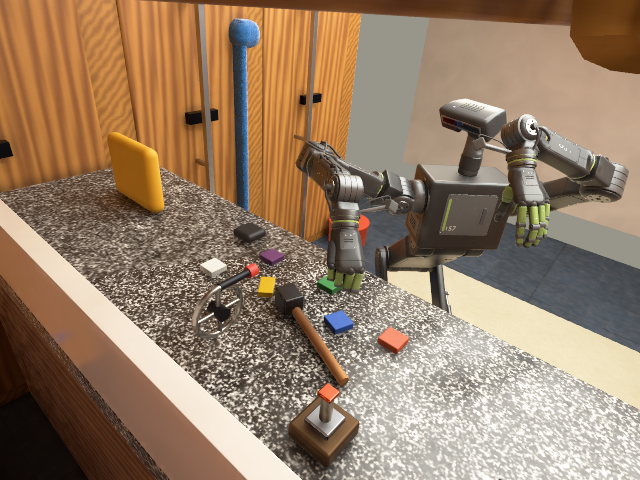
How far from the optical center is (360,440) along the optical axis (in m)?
0.71

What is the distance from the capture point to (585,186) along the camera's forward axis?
1024 millimetres

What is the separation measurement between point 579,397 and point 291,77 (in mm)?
2014

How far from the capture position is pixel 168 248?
1.18 m

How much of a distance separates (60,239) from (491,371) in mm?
1191

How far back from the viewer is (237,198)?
2301mm

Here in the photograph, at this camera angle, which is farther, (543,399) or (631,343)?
(631,343)

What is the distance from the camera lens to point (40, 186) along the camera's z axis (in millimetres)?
1468

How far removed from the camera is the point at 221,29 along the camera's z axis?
1836mm

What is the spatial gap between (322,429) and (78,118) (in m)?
1.46

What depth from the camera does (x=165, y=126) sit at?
5.928 ft

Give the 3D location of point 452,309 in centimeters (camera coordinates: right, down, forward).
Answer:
(81.1, 42.5, 250.3)

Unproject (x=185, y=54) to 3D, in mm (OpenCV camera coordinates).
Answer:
(-576, -794, 1751)

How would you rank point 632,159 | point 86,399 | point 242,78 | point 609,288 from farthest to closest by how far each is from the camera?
point 632,159 → point 609,288 → point 242,78 → point 86,399

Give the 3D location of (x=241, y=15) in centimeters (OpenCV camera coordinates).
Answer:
(-36.2, -103.6, 188.7)

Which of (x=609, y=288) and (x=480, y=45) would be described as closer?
(x=609, y=288)

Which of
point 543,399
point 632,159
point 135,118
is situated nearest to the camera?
point 543,399

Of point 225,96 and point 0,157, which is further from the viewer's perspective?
point 225,96

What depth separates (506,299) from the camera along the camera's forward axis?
8.641 feet

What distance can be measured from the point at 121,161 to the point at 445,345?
114.4 centimetres

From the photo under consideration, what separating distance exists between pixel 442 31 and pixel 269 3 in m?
4.67

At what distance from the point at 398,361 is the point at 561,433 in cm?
31.7

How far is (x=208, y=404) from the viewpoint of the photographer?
0.49 meters
